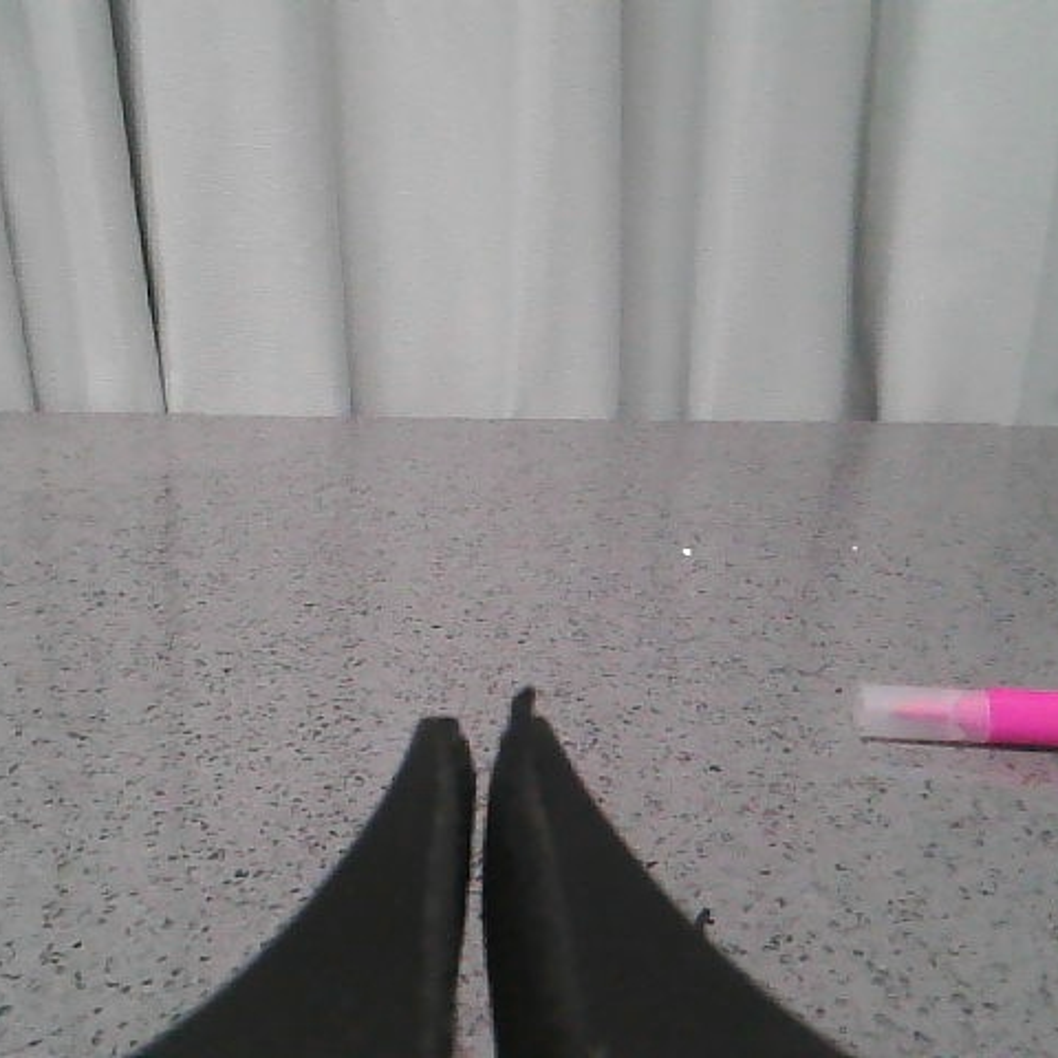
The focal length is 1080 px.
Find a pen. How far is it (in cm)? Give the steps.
Location: (1021, 719)
Edges: (1019, 746), (1022, 689)
Apparent size = √((1022 − 1019)² + (746 − 689)²) = 57 px
Real size ≈ 1.6 cm
Distance from the camera = focal length × real size / apparent size = 1080 × 1.6 / 57 = 30.3 cm
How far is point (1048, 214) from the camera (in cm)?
60.6
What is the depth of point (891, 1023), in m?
0.222
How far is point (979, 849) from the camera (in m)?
0.275
